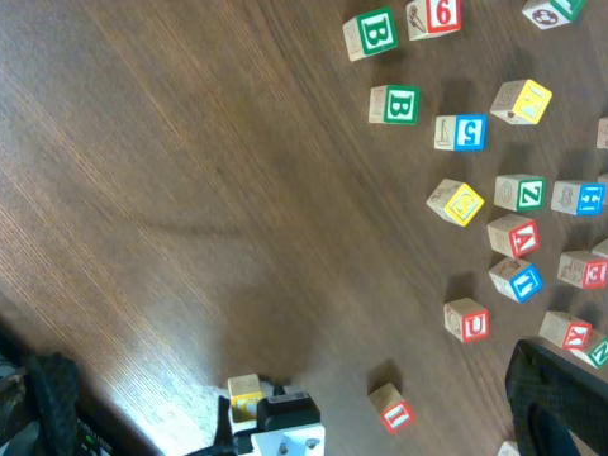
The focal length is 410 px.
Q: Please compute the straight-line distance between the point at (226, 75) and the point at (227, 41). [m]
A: Best guess: 0.026 m.
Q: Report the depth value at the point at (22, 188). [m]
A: I'd say 0.308 m.
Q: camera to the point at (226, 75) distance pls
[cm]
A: About 32.9 cm.
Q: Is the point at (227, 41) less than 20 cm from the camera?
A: No.
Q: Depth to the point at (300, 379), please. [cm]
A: The camera is 41.6 cm from the point at (300, 379).
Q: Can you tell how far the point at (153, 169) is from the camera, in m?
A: Roughly 0.331 m.
